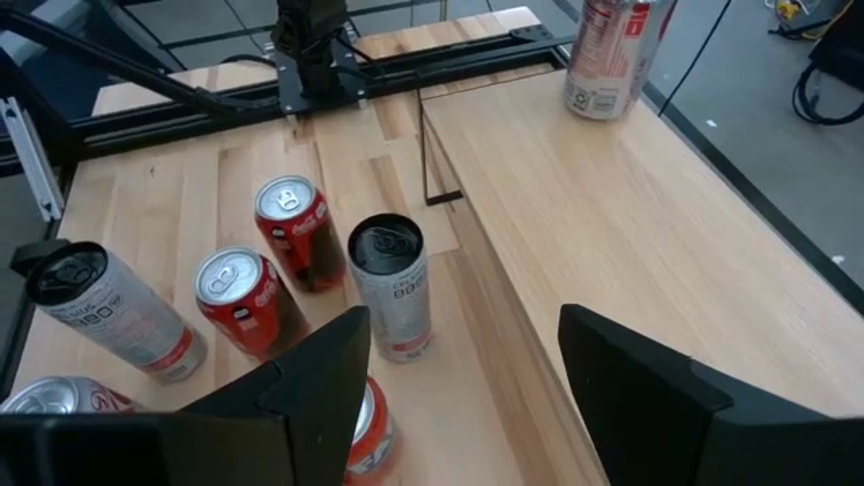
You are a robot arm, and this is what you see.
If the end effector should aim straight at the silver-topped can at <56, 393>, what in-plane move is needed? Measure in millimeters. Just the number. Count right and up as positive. -263, -143
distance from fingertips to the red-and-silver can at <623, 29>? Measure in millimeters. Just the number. 315
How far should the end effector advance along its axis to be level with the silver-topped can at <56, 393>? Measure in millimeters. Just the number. 145
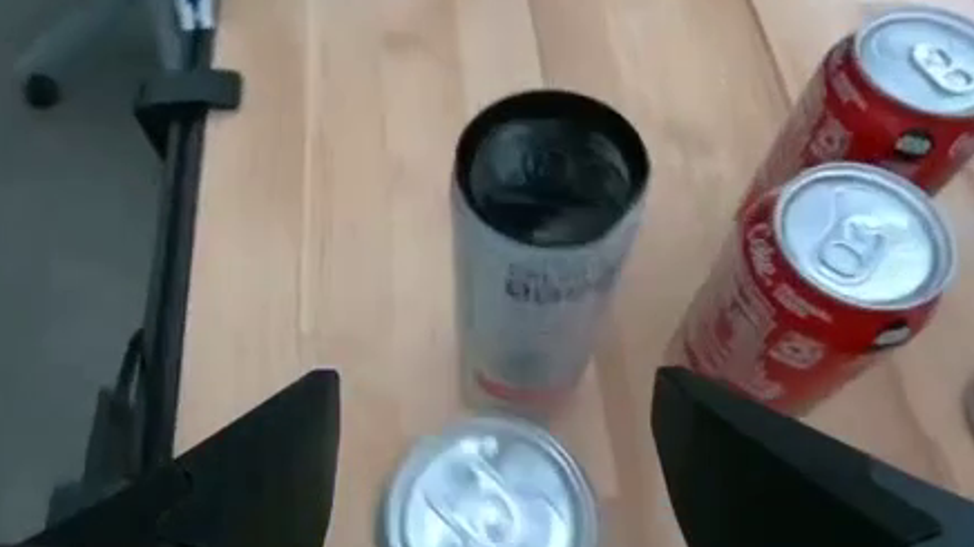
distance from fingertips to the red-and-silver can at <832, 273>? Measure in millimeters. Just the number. 160
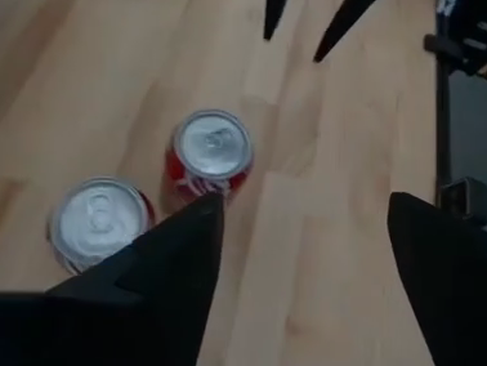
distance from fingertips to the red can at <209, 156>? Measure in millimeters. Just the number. 184
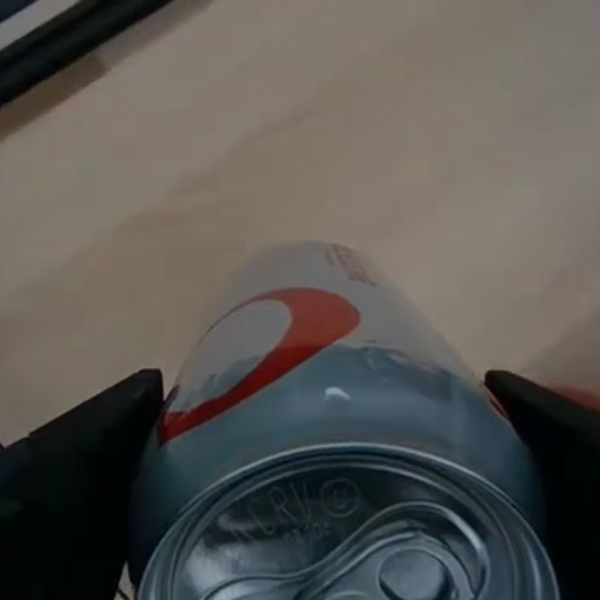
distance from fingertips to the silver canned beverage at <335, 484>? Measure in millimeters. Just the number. 41
